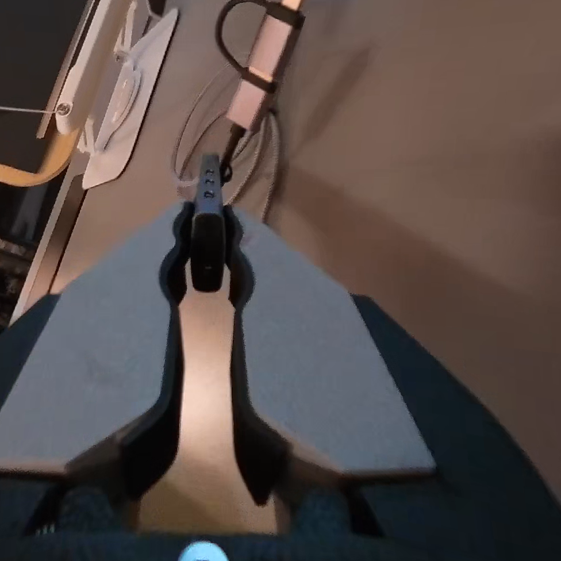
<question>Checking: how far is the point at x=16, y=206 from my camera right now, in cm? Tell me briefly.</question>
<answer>The z-distance from the camera to the point at x=16, y=206 is 174.8 cm.</answer>
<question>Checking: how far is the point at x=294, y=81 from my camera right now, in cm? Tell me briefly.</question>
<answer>The z-distance from the camera to the point at x=294, y=81 is 29.3 cm.</answer>
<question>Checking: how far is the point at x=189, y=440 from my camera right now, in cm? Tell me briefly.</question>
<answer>The z-distance from the camera to the point at x=189, y=440 is 26.2 cm.</answer>
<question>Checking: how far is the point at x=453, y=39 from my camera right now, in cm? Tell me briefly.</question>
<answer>The z-distance from the camera to the point at x=453, y=39 is 21.0 cm.</answer>
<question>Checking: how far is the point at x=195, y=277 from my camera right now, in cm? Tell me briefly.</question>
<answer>The z-distance from the camera to the point at x=195, y=277 is 12.0 cm.</answer>
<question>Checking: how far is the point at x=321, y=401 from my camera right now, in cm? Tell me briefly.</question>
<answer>The z-distance from the camera to the point at x=321, y=401 is 7.7 cm.</answer>
